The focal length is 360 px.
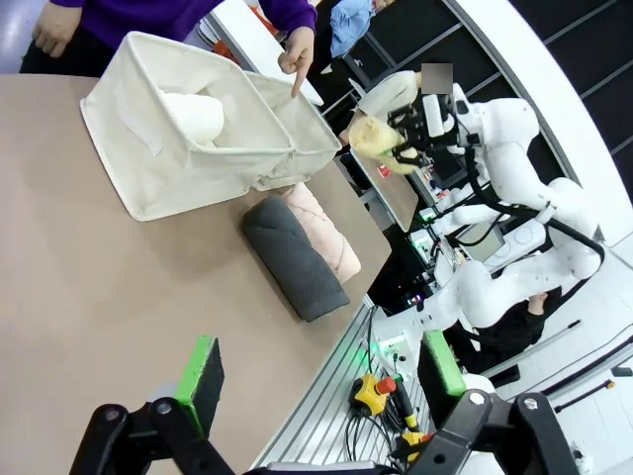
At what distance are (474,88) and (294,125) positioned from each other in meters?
3.906

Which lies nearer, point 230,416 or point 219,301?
point 230,416

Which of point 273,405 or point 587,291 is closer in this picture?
point 273,405

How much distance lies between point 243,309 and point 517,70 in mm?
4419

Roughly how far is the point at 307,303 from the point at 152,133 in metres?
0.334

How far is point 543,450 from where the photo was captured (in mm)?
71

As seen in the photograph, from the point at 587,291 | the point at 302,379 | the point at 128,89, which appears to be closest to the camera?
the point at 128,89

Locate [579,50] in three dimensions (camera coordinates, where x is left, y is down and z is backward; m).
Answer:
(-3.160, -2.305, -3.001)

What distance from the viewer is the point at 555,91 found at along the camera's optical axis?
3.286 m

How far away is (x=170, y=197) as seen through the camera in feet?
1.422

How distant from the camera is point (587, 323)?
8.532ft

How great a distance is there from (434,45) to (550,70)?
1504mm

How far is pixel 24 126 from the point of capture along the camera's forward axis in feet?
1.053

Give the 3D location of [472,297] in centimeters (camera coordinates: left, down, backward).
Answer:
(-42.8, 14.8, -91.1)

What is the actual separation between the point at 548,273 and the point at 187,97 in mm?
923

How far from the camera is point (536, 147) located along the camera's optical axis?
3656 mm

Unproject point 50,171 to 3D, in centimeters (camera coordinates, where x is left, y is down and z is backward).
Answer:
(31.2, -8.4, -33.6)

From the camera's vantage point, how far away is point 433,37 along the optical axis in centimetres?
387.3

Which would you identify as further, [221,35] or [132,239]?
[221,35]

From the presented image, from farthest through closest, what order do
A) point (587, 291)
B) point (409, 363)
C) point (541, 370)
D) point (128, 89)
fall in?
point (587, 291) → point (541, 370) → point (409, 363) → point (128, 89)

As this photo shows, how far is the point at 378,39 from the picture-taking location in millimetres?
4198

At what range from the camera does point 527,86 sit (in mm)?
3429

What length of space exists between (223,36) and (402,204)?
1.618 meters
